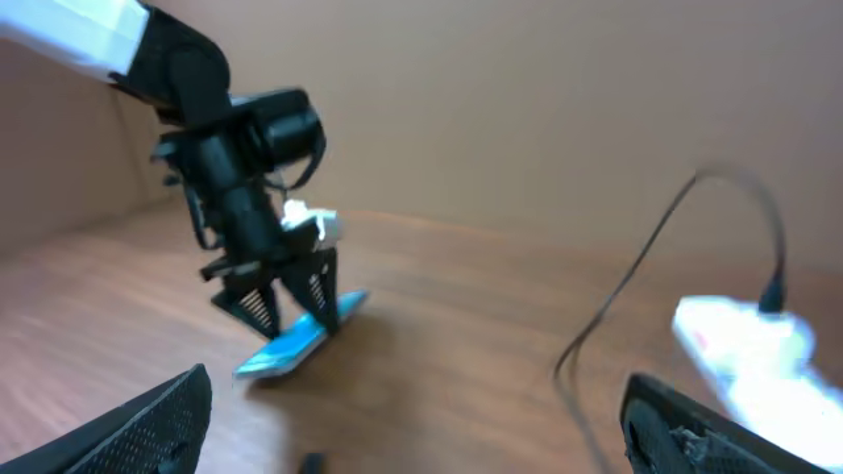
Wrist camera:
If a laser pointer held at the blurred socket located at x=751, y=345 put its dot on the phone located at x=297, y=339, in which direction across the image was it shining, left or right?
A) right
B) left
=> B
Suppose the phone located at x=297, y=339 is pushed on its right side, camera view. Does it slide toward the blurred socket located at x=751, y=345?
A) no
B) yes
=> A
